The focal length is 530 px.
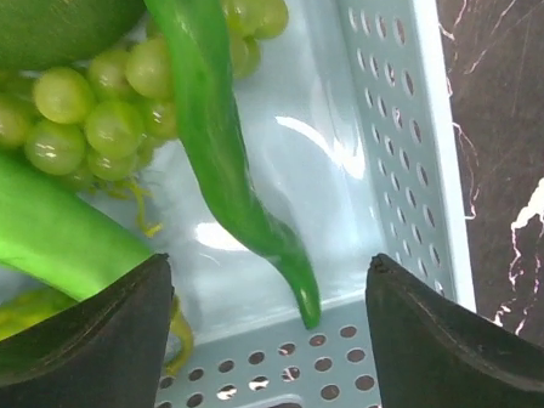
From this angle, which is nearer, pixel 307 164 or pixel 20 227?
pixel 20 227

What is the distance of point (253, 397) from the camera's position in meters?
0.225

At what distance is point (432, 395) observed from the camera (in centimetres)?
8.8

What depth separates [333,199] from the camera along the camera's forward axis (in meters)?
0.239

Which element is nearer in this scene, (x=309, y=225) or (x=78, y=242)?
(x=78, y=242)

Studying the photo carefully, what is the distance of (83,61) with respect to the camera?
0.168 metres

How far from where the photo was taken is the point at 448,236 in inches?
6.20

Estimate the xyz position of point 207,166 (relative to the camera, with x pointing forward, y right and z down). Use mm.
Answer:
(168, -21, -12)

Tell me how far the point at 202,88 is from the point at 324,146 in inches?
3.47

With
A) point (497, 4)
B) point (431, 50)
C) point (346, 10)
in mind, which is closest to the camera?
point (431, 50)

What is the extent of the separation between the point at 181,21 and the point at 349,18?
76mm

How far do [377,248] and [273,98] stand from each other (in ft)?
0.287

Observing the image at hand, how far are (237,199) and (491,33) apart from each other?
129 millimetres

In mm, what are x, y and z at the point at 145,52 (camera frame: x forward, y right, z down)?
(162, -39, -47)

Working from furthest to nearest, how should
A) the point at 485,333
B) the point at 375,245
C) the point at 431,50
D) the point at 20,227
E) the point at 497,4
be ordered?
the point at 375,245 → the point at 497,4 → the point at 20,227 → the point at 431,50 → the point at 485,333

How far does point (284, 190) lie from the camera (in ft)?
0.772

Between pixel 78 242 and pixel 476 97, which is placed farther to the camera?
pixel 476 97

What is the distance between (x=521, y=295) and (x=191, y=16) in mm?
223

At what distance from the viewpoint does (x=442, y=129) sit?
0.467ft

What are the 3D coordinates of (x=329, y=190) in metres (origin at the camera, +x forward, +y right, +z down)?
(0.237, 0.026, -0.006)

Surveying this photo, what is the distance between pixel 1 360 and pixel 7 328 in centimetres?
13.1

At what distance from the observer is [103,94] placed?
171 millimetres

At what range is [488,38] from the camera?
21.7 cm
